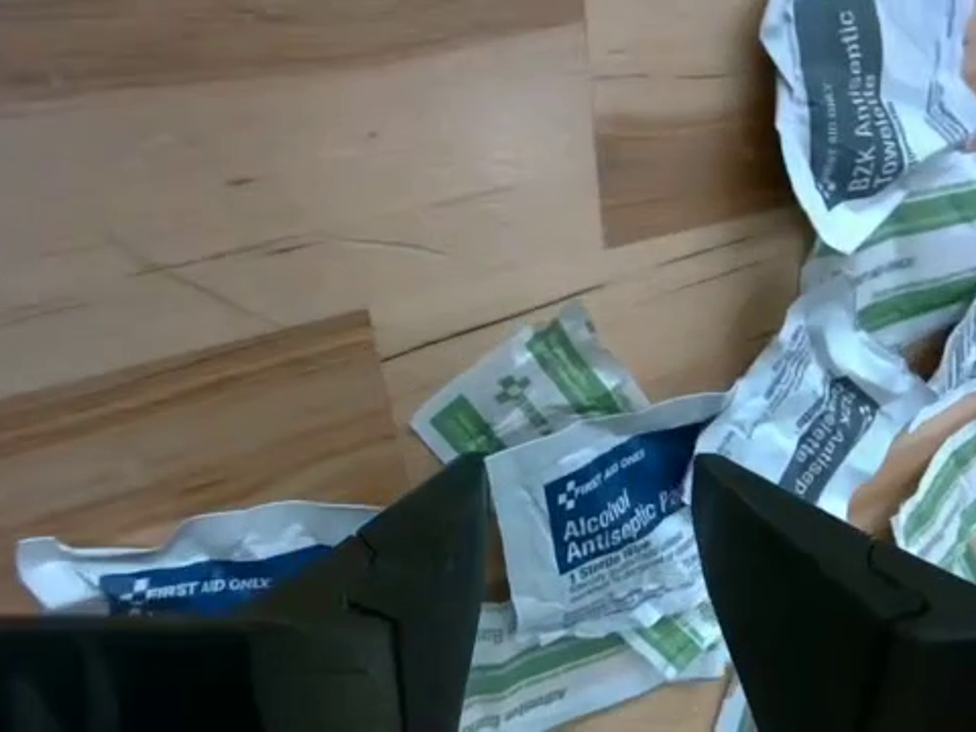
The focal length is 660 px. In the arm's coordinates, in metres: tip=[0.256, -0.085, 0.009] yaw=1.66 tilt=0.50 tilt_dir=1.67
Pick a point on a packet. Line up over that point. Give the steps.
Packet: pixel (604, 509)
Where the gripper would land: (564, 464)
Offset right in the image ≈ 0.008 m
Offset up in the image ≈ -0.011 m
Image right, in the arm's axes = (cos(yaw), sin(yaw)) = (cos(1.66), sin(1.66)) = (-0.089, 0.996)
Image up, in the arm's axes = (-sin(yaw), cos(yaw)) = (-0.996, -0.089)
Move = offset right × image right + offset up × image up = 0.008 × (-0.089, 0.996) + (-0.011) × (-0.996, -0.089) = (0.010, 0.009) m
Goal = tip + move = (0.256, -0.085) + (0.010, 0.009) = (0.266, -0.076) m
Length of the move = √(0.010² + 0.009²) = 0.013 m
Lined up before moving (within 0.02 m)? 0.013 < 0.02, so yes
